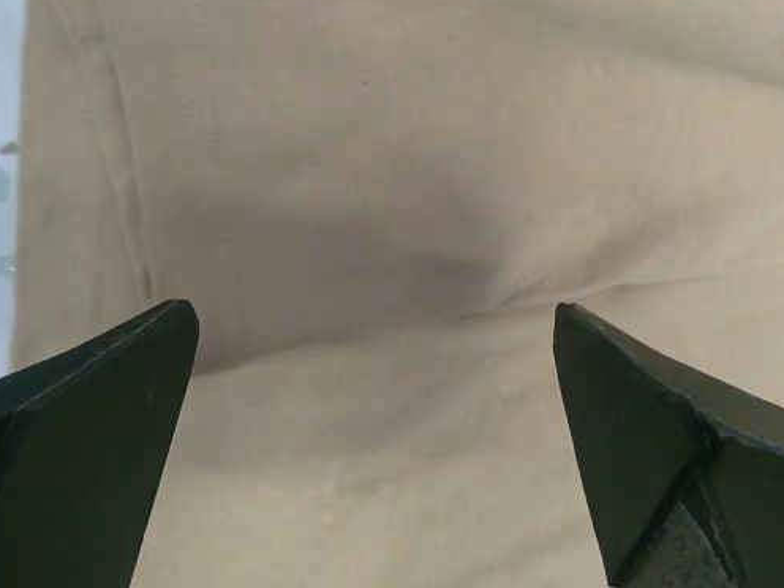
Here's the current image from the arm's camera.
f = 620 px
The tan cloth seen at (x=376, y=128) sits 0.050 m from the gripper's fingertips.
